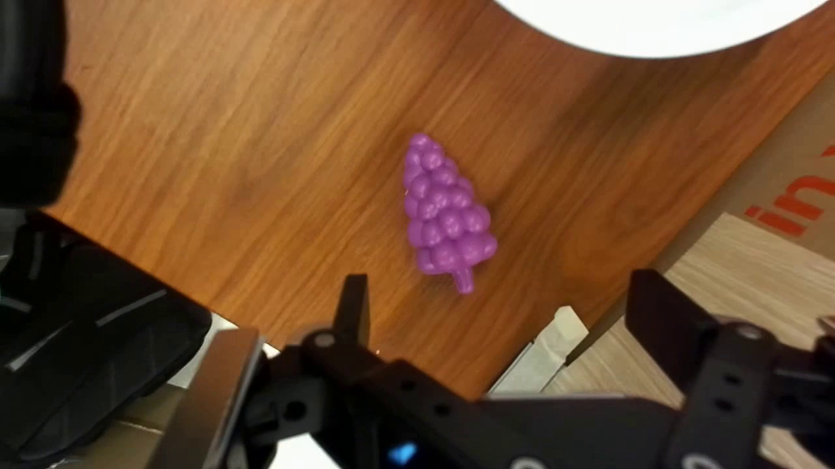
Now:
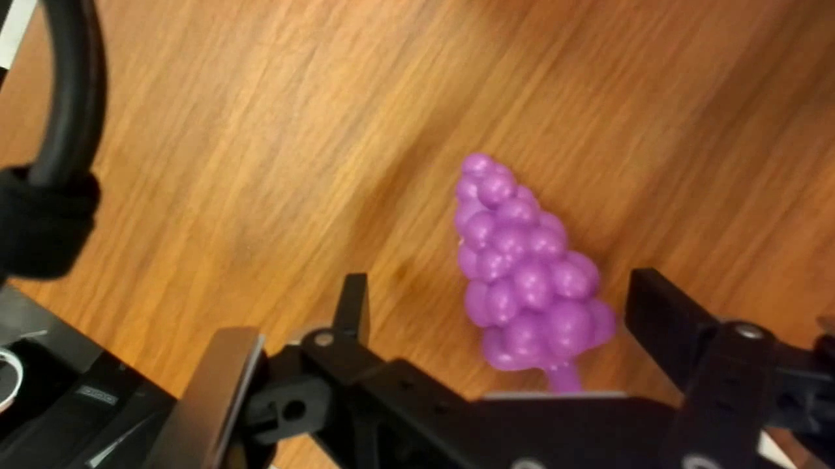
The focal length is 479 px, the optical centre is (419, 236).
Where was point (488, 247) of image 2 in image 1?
[425, 198]
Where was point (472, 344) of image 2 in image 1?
[406, 257]
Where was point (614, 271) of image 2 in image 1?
[500, 213]
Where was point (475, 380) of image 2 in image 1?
[408, 279]
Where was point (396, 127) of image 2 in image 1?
[365, 108]
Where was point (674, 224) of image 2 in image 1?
[538, 186]
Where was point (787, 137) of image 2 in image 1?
[605, 138]
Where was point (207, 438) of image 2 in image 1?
on the gripper
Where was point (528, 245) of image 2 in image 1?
[450, 199]
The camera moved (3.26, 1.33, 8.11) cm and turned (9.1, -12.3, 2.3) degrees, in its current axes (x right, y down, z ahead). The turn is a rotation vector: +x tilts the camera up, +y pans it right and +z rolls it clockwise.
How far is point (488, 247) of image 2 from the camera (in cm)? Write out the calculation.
Same point in image 1: (425, 198)
Lens distortion: small
Corrected for the turn = (425, 198) rotated by (-9.1, 12.3, -2.3) degrees = (530, 272)
Disparity in x = 530 - 488 = 42 px
Pixels from centre = 530 - 419 = 111 px
Depth = (focal length * move right - pixels from centre * move ahead) / disparity = (479 * 3.26 - 111 * 8.11) / 42 = (1561.54 - 900.21) / 42 = 661.33 / 42 = 15.7 cm
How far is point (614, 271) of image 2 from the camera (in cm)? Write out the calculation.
Same point in image 1: (500, 213)
Lens distortion: small
Corrected for the turn = (500, 213) rotated by (-9.1, 12.3, -2.3) degrees = (613, 285)
Disparity in y = 285 - 271 = 14 px
Pixels from centre = 285 - 236 = 49 px
Depth = (focal length * move down - pixels from centre * move ahead) / disparity = (479 * 1.33 - 49 * 8.11) / 14 = (637.07 - 397.39) / 14 = 239.68 / 14 = 17.1 cm
